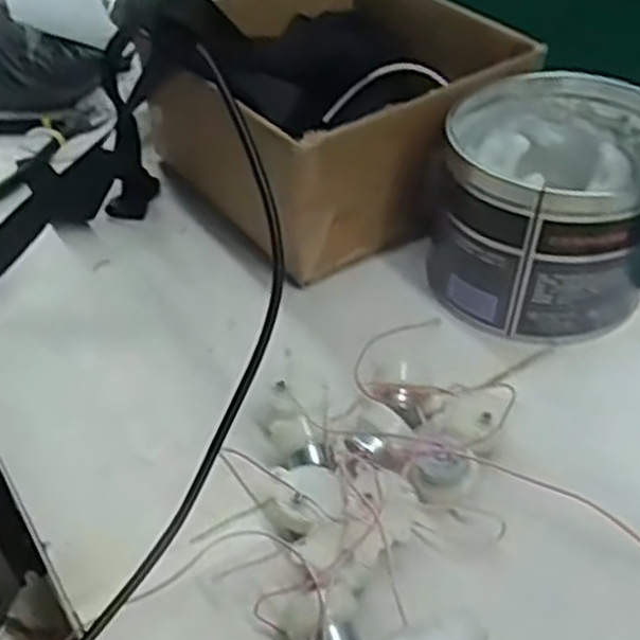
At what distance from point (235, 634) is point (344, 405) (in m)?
0.133

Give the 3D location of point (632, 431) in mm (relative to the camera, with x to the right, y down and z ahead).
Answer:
(160, 58, 423)

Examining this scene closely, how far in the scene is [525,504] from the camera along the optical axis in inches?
15.13

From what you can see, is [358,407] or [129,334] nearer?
[358,407]

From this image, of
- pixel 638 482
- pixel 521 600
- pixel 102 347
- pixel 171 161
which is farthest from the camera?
pixel 171 161

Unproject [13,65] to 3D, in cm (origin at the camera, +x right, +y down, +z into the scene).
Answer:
(-24.5, -20.3, 63.5)

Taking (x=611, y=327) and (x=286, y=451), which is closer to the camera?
(x=286, y=451)

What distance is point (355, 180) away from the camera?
0.474m

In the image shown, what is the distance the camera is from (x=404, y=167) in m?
0.490

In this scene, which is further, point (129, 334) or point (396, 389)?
point (129, 334)

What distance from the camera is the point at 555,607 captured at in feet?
1.168

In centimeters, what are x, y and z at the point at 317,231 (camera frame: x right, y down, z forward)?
(-0.2, -5.2, 48.1)

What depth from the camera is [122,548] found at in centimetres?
37.5

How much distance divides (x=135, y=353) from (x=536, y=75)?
0.954 ft

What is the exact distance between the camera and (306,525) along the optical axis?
1.165ft

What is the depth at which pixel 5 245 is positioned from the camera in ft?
1.628

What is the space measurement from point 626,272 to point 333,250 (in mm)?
167

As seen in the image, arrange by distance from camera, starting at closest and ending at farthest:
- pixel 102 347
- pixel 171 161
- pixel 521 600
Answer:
pixel 521 600 < pixel 102 347 < pixel 171 161

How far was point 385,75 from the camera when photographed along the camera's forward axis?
59.2cm

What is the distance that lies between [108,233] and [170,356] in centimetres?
14.1

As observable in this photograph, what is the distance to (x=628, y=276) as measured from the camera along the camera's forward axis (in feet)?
1.498

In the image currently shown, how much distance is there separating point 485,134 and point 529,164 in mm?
33

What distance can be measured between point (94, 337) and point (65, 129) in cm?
24.4
